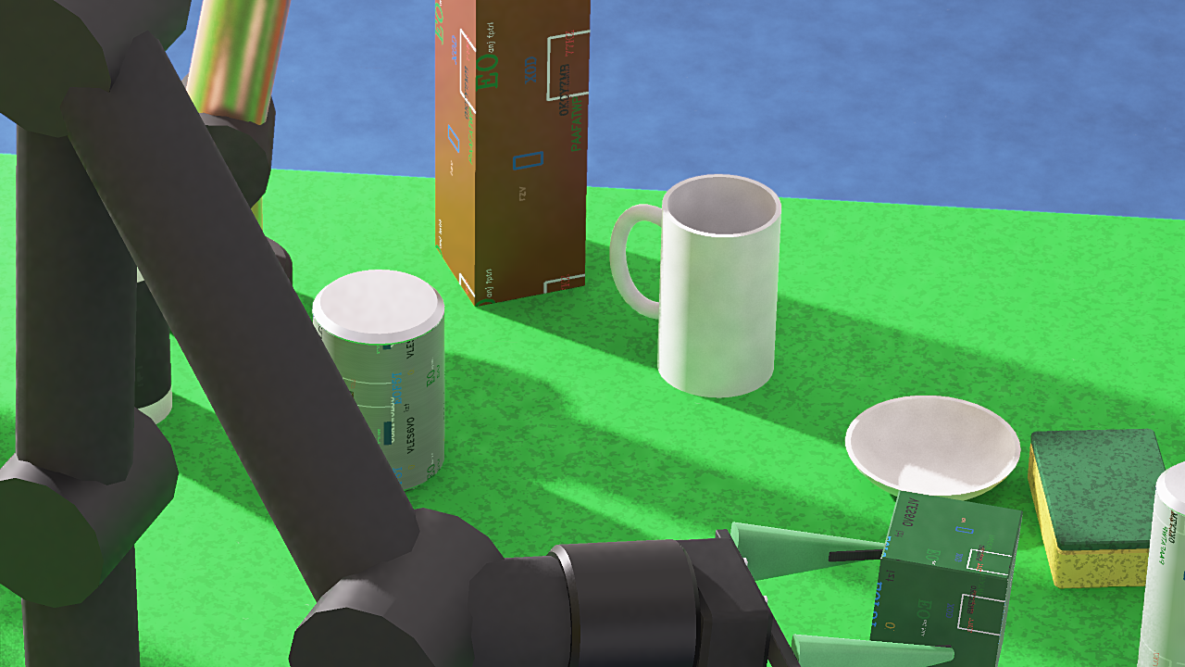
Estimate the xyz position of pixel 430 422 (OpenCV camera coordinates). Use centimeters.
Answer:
(-9.1, 5.0, 262.7)

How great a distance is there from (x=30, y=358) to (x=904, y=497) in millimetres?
433

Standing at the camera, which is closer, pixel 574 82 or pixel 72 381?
pixel 72 381

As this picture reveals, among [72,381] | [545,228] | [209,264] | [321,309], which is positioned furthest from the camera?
[545,228]

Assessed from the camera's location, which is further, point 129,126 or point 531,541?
point 531,541

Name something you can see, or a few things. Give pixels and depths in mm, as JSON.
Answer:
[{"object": "can", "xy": [391, 363], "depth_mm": 2588}, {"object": "box", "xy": [947, 577], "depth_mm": 2114}]

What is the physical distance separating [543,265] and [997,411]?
293 millimetres

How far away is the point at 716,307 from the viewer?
269.5 centimetres

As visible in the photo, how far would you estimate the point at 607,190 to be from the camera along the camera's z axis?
2.92 m

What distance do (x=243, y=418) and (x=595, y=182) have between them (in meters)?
2.65

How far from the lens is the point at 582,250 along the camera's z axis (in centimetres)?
281.2

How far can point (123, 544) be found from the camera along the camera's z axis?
7.574 feet

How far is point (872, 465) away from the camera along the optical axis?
266.2cm

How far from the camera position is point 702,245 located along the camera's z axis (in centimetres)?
267.4

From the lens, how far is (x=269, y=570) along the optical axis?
2.58m

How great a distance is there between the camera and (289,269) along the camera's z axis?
9.113 ft

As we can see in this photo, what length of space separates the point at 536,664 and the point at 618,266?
693 mm

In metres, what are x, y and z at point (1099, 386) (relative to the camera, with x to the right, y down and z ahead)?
(0.300, 0.031, 2.747)
